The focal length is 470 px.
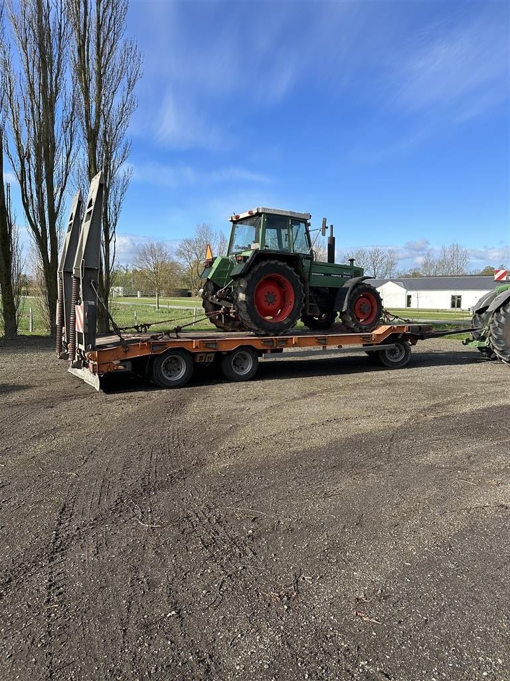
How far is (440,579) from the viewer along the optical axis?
2.78 meters

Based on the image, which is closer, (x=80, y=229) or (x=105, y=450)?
(x=105, y=450)

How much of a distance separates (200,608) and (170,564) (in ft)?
1.54

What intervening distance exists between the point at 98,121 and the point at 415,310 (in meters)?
46.7

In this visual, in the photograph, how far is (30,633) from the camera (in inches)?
91.5

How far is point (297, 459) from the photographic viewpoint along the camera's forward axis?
15.4ft

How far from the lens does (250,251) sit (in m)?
9.16

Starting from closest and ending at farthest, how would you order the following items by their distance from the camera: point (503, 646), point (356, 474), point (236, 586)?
1. point (503, 646)
2. point (236, 586)
3. point (356, 474)

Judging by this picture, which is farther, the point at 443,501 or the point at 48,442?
the point at 48,442

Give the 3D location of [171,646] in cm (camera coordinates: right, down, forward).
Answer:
(-40, 145, 224)

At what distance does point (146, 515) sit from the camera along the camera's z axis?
139 inches

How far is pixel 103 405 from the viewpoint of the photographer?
22.4 ft

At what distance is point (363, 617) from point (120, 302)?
43400mm

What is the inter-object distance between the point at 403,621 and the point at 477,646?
0.35 m

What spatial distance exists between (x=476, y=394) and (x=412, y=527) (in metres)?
4.82

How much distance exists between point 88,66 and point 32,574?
53.4 feet

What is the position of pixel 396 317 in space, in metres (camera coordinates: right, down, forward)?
(3.34, -0.54, 11.16)

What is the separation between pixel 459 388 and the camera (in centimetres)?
798

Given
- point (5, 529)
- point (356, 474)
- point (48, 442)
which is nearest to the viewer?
point (5, 529)

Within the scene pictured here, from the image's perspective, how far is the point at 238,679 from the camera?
2053mm

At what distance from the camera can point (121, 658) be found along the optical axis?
2.16 metres

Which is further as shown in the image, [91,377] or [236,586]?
[91,377]

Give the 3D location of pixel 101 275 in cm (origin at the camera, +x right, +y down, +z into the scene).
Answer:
(-511, -216, 1574)
